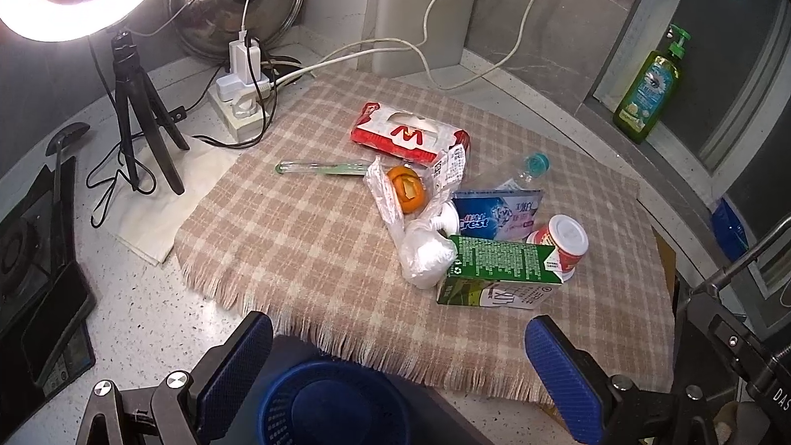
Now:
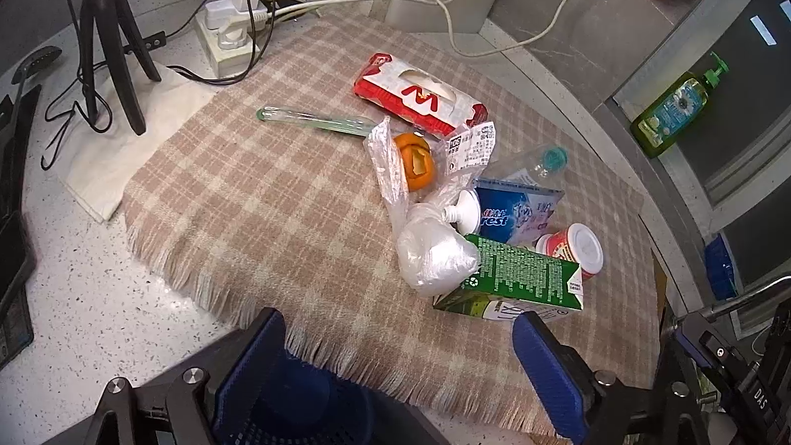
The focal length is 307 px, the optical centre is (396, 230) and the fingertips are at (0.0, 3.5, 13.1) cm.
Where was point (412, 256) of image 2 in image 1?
[410, 261]
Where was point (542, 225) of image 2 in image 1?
[527, 223]
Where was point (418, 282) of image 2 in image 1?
[412, 275]
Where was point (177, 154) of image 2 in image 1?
[215, 206]
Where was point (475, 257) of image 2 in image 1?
[453, 249]
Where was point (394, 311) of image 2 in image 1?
[403, 308]
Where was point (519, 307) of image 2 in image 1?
[509, 292]
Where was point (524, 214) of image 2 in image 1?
[504, 214]
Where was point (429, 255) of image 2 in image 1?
[417, 254]
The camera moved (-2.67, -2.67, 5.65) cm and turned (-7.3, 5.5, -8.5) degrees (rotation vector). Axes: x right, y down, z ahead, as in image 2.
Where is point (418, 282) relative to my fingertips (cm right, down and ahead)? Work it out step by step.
Match in image 1: (412, 275)
Lens distortion: small
Corrected for the turn = (412, 275) rotated by (7.3, -5.5, 8.5) degrees = (379, 235)
Disparity in y = 235 - 282 = -47 px
Pixels from centre = 235 - 230 = 5 px
Depth = (focal length * move down - pixels from centre * move ahead) / disparity = (307 * (-2.67) - 5 * 5.65) / (-47) = (-819.69 - 28.25) / (-47) = -847.94 / (-47) = 18.0 cm
Right of the camera = (x - centre x) * depth / focal length = (418 - 396) * 18.0 / 307 = 1.3 cm
Down from the camera = (y - centre y) * depth / focal length = (282 - 230) * 18.0 / 307 = 3.0 cm
From the fingertips = (right, down, depth) - fingertips = (1.3, 3.0, 18.0) - (0.0, 3.5, 13.1) = (1.3, -0.5, 4.9) cm
Between the fingers? no
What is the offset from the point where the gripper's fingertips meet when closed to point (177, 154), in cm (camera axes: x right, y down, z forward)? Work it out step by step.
Match in image 1: (215, 206)
Lens distortion: too large to triangulate
Depth ~ 21.3 cm
Right of the camera ~ -19.3 cm
Down from the camera ~ -6.7 cm
From the fingertips = (right, down, depth) - fingertips = (-19.3, -6.7, 21.3) - (0.0, 3.5, 13.1) = (-19.3, -10.2, 8.2) cm
Between the fingers? no
